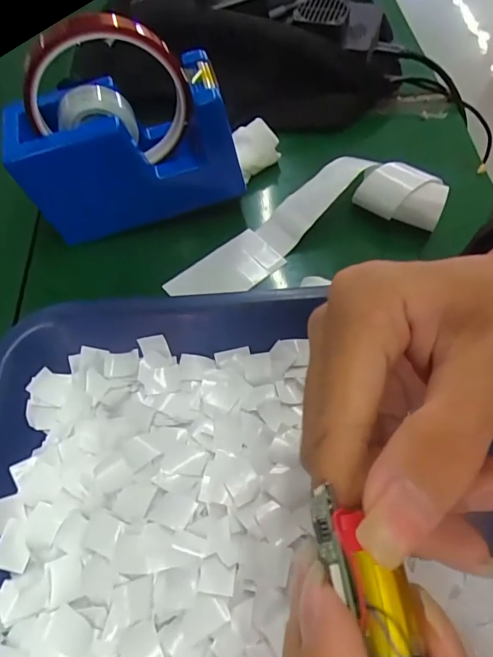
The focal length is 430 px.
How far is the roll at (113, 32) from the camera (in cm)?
23.7
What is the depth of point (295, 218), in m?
0.28
